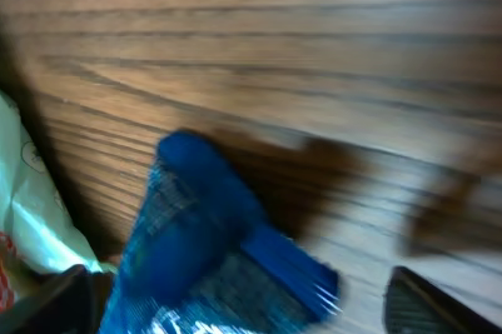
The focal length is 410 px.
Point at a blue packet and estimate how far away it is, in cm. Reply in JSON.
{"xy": [222, 290], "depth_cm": 9.3}
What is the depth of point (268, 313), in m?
0.089
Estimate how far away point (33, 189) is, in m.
0.141
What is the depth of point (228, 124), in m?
0.109
